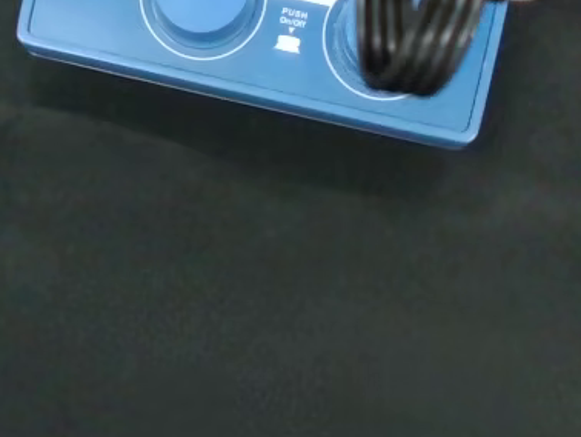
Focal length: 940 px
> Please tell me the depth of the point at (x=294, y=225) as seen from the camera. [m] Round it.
I'd estimate 0.32 m.
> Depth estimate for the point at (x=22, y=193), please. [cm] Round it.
Roughly 32 cm.
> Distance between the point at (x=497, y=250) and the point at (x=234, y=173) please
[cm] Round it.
Around 9 cm.
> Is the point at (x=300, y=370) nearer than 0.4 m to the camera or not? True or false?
True
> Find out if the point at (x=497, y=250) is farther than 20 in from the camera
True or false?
False
